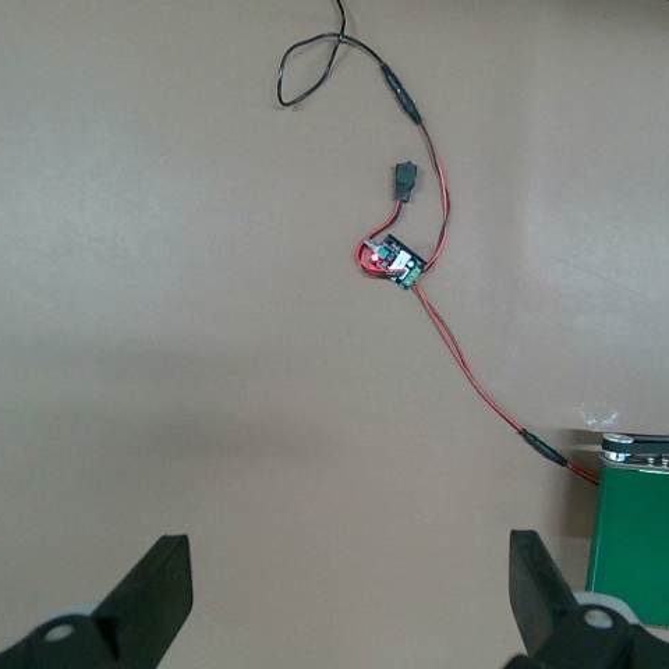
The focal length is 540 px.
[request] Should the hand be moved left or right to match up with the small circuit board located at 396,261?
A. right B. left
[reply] A. right
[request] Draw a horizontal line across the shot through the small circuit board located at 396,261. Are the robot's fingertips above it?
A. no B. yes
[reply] A. no
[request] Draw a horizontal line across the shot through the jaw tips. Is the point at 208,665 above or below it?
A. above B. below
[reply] B. below
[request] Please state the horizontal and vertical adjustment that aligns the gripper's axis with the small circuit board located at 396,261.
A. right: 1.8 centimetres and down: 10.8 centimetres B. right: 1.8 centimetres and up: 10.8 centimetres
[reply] B. right: 1.8 centimetres and up: 10.8 centimetres
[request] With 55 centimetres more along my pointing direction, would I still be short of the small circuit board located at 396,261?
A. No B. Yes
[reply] A. No
